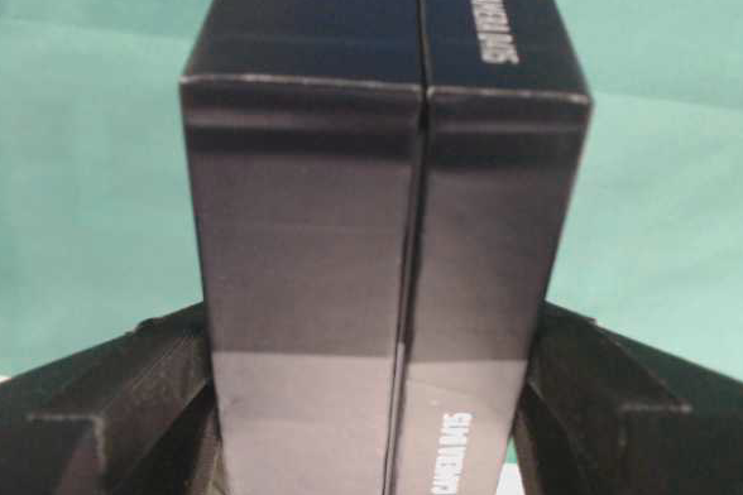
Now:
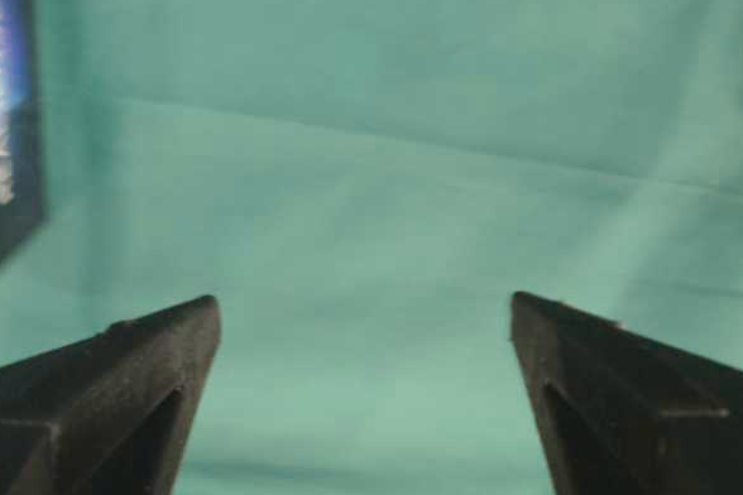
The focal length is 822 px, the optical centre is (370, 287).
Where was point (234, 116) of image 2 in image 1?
[637, 98]
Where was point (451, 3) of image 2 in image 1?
out of view
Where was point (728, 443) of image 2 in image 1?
on the gripper
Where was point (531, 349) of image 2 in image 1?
on the gripper
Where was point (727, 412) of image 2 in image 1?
on the gripper
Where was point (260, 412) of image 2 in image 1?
hidden
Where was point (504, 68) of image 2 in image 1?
out of view
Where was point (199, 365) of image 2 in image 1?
on the gripper
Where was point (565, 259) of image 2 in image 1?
out of view
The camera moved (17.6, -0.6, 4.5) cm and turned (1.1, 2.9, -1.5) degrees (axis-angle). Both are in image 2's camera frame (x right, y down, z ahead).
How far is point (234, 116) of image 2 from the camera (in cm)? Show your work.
In image 1: (637, 98)
Lens distortion: small
With the camera's turn undone = (637, 98) rotated by (-1.1, -2.9, 1.5) degrees = (595, 124)
Parallax in x = 595 - 234 = 361 px
Pixels from centre = 595 - 370 = 225 px
Depth = (focal length * move right - pixels from centre * move ahead) / parallax = (822 * 17.6 - 225 * 4.5) / 361 = (14467.2 - 1012.5) / 361 = 13454.7 / 361 = 37.3 cm
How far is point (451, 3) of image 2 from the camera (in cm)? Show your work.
In image 1: out of view, so can't triangulate
Depth ~ 34.6 cm
